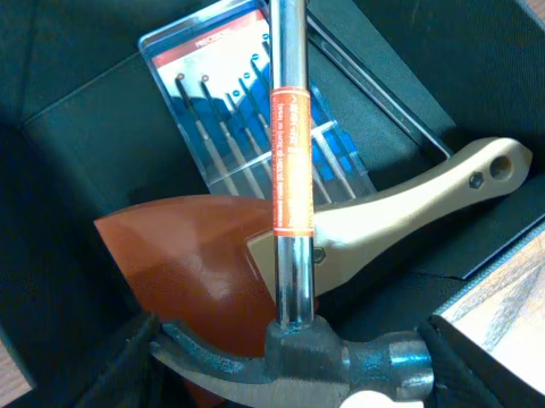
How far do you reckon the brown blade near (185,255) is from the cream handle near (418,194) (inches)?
3.9 inches

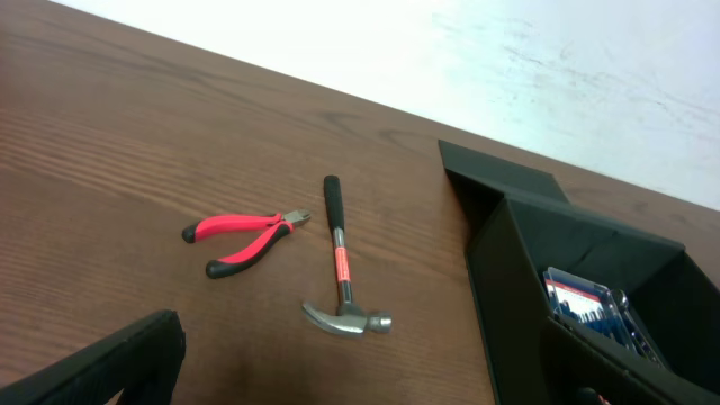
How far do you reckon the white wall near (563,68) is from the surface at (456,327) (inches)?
17.7 inches

